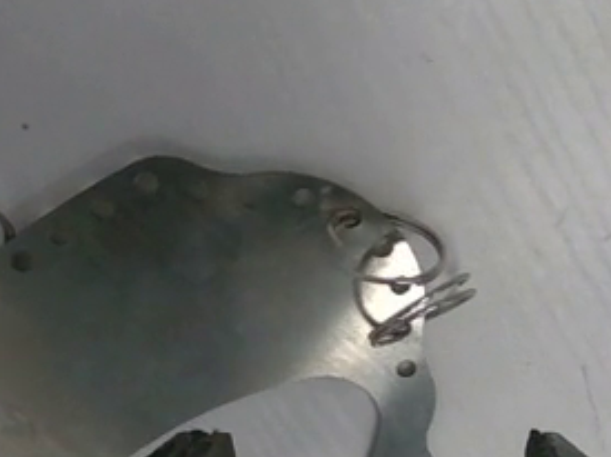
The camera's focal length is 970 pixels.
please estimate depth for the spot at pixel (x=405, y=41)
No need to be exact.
7 inches.
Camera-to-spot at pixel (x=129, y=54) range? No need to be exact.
7 inches.
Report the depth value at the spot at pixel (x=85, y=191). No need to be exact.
7 inches.
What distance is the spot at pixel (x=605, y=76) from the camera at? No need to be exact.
7 inches.
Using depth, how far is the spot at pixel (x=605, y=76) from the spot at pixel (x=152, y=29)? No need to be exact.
3 inches.
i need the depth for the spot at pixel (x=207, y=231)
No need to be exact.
7 inches.
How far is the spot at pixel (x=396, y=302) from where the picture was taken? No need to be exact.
8 inches.
